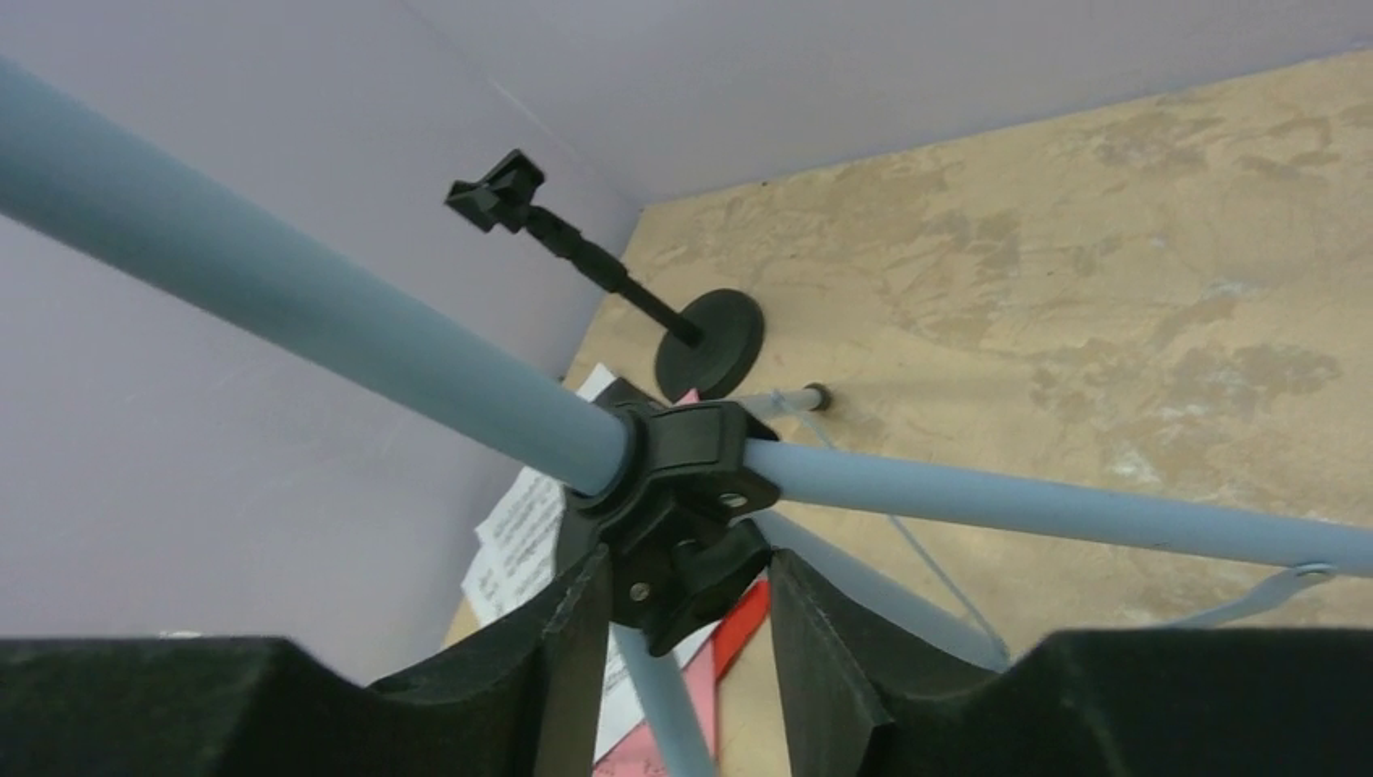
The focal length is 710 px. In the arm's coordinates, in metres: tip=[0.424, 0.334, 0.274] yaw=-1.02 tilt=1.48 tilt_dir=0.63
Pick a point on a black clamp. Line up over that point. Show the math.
Black clamp: at (688, 559)
Where the gripper would land: (699, 576)
Gap right in the image ≈ -0.001 m
Gap up in the image ≈ 0.004 m
Image right, in the arm's axes = (cos(yaw), sin(yaw)) = (cos(-1.02), sin(-1.02)) = (0.523, -0.852)
Image up, in the arm's axes = (-sin(yaw), cos(yaw)) = (0.852, 0.523)
Move = gap right * image right + gap up * image up = -0.001 * (0.523, -0.852) + 0.004 * (0.852, 0.523) = (0.003, 0.003) m
New position = tip + move = (0.424, 0.334) + (0.003, 0.003) = (0.427, 0.337) m
Distance to move = sqrt(0.003^2 + 0.003^2) = 0.004 m
Lined up to begin with (within 0.02 m)? 0.004 < 0.02, so yes
